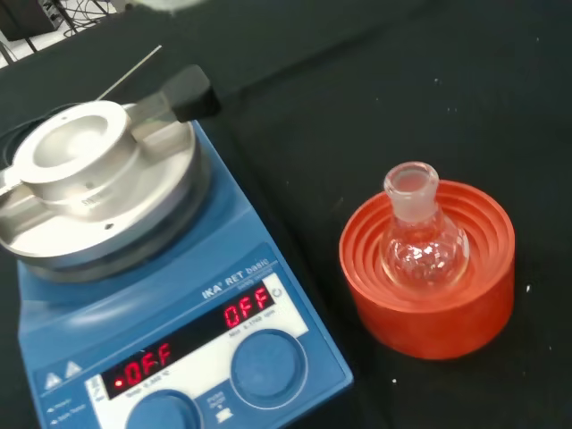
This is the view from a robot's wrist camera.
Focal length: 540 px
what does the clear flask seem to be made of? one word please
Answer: glass
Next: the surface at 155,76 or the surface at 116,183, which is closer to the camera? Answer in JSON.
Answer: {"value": "surface at 116,183"}
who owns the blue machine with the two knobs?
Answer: i can't tell who owns it from the photo.
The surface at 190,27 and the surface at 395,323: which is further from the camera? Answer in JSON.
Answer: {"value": "surface at 190,27"}
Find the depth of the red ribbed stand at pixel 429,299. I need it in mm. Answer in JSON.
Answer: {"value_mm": 284}
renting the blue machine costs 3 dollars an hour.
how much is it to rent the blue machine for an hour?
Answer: it costs 3 dollars an hour.
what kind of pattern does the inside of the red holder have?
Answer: it has round ridges, one inside another.
